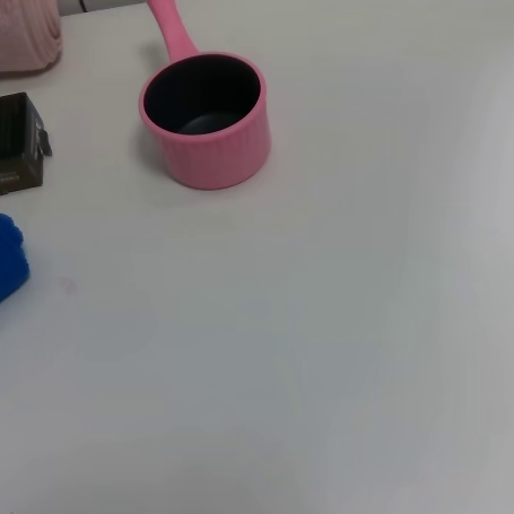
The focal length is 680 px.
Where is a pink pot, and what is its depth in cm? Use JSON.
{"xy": [205, 119], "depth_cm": 48.7}
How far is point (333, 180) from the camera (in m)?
0.454
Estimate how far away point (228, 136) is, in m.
0.424
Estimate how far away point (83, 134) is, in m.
0.497
